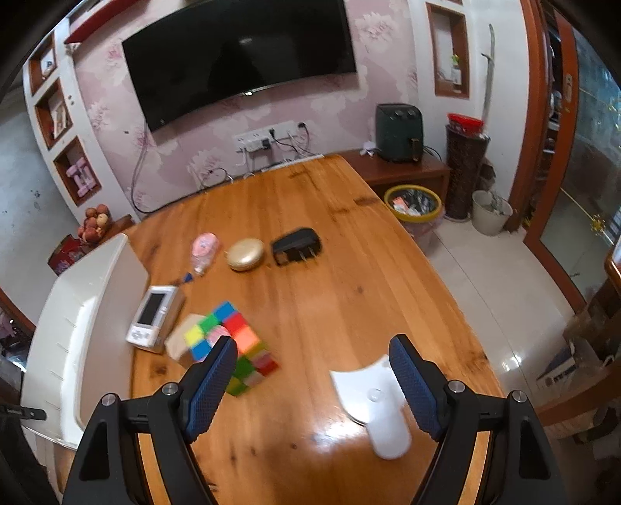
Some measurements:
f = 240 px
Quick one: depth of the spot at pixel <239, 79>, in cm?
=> approx. 81.6 centimeters
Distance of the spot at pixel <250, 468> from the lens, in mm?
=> approx. 152 millimeters
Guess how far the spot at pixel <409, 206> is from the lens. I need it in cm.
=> approx. 106.7 centimeters
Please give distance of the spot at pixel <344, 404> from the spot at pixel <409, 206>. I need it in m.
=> approx. 1.091 meters
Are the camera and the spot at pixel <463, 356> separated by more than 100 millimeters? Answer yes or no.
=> yes
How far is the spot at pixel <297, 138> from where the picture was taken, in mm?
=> approx. 1168 millimeters
